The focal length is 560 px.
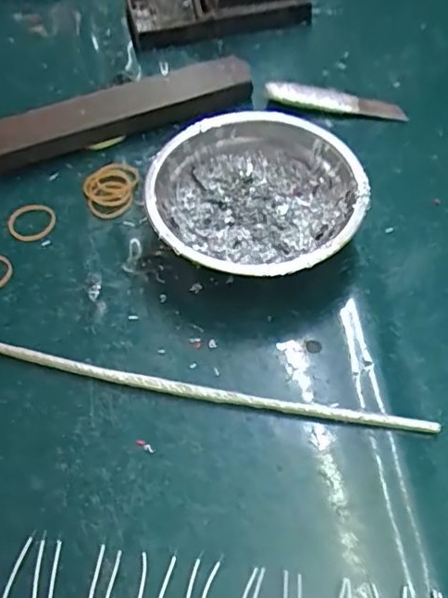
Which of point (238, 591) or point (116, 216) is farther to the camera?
point (116, 216)

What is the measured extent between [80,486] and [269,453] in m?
0.10

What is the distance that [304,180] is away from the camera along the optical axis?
1.222 feet

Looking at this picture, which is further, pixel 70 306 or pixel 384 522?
pixel 70 306

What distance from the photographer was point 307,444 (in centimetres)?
28.2

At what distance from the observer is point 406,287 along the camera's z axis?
336 mm

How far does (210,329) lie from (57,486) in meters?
0.12

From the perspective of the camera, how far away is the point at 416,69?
0.45 metres

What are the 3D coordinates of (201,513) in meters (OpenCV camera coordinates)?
(-0.011, 0.106, 0.265)

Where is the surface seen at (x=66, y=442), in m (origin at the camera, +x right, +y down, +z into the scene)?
(-0.083, 0.076, 0.287)

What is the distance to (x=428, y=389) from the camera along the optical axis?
11.86 inches

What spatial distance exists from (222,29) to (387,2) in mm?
143

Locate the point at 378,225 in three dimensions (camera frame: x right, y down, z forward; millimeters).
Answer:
(97, -45, 361)

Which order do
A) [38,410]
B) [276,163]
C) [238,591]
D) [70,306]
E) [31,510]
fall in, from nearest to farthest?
[238,591], [31,510], [38,410], [70,306], [276,163]

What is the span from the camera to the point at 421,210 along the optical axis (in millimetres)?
368

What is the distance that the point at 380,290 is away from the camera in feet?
1.10

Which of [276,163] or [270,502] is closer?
[270,502]

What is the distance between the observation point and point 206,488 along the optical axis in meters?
0.27

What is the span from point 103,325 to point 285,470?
0.450ft

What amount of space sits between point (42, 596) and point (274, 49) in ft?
1.35

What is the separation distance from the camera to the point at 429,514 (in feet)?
0.86

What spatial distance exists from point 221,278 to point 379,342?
0.10 metres

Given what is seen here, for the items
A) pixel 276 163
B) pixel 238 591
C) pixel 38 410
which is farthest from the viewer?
pixel 276 163
